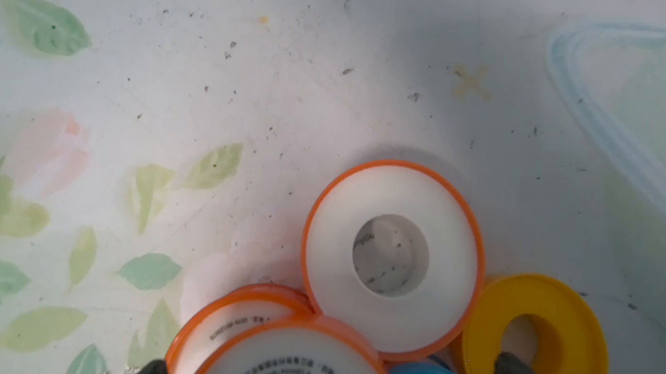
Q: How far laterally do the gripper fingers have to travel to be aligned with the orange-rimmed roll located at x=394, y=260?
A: Right 3.3 cm.
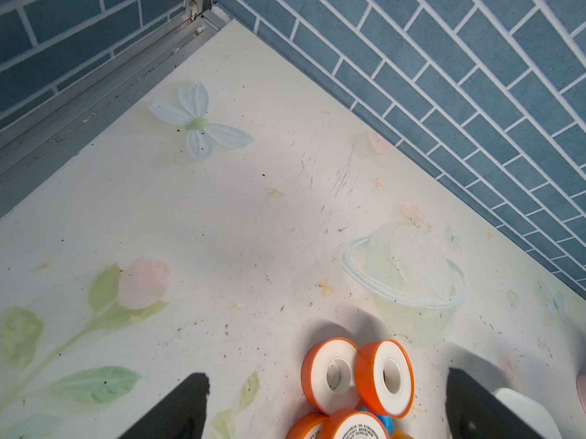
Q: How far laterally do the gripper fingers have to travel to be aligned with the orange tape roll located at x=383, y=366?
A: Right 6.4 cm.
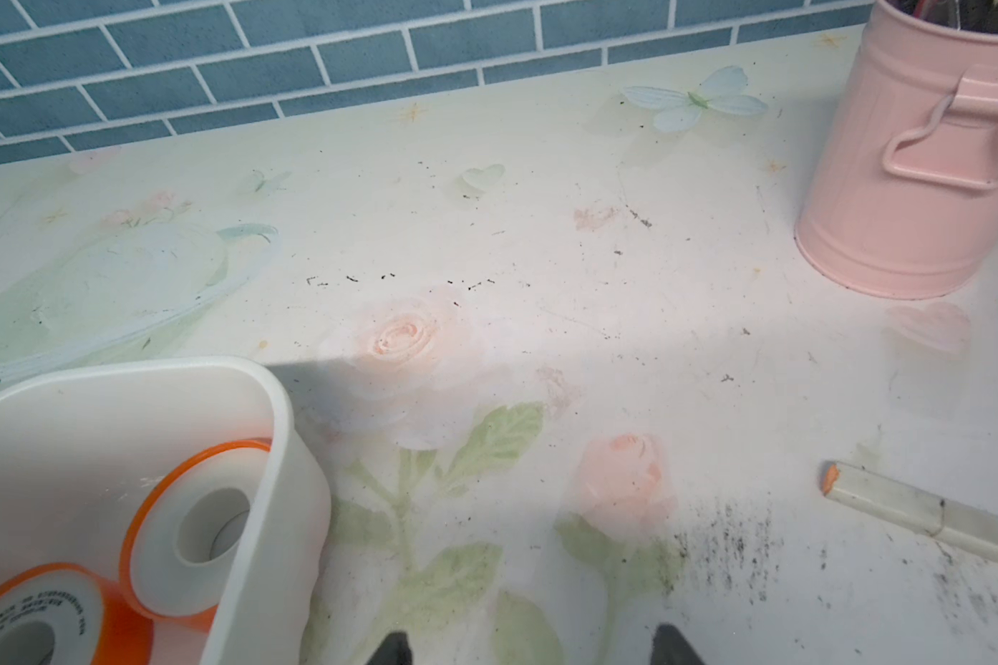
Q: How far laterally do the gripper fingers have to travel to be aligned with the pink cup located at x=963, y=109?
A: Right 17.0 cm.
